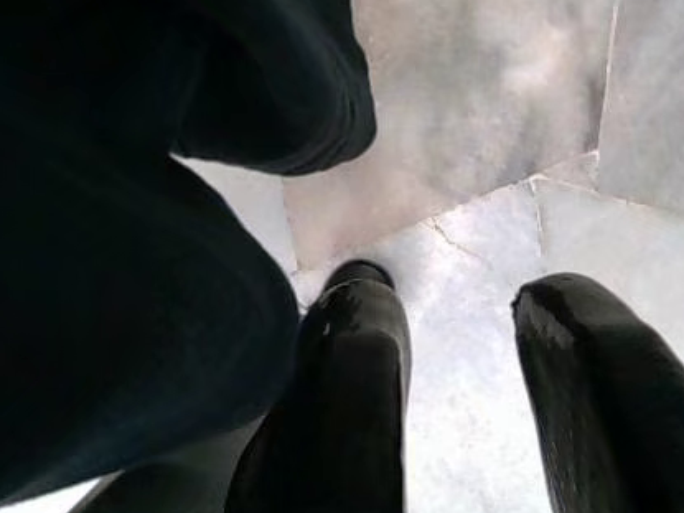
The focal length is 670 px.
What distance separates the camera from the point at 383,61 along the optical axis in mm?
622

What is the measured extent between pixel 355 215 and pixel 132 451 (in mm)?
559

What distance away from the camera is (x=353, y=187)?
63.8cm

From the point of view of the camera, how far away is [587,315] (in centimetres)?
7.9

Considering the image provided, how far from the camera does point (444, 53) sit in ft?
2.030

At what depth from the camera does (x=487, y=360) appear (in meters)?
0.650

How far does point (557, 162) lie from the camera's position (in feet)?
2.047

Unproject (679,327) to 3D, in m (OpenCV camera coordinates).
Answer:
(0.328, 0.068, 0.637)

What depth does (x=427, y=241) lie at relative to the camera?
0.640 metres

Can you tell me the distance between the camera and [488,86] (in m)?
0.620

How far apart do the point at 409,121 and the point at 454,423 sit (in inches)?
11.73

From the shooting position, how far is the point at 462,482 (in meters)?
0.665

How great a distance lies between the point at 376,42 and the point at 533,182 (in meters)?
0.199

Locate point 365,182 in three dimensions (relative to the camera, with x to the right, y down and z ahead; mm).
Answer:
(22, -72, 637)

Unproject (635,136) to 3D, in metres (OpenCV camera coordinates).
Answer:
(0.278, -0.114, 0.618)

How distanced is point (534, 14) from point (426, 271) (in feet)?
0.865

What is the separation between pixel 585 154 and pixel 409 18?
8.28 inches

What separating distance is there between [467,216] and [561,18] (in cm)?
20.5
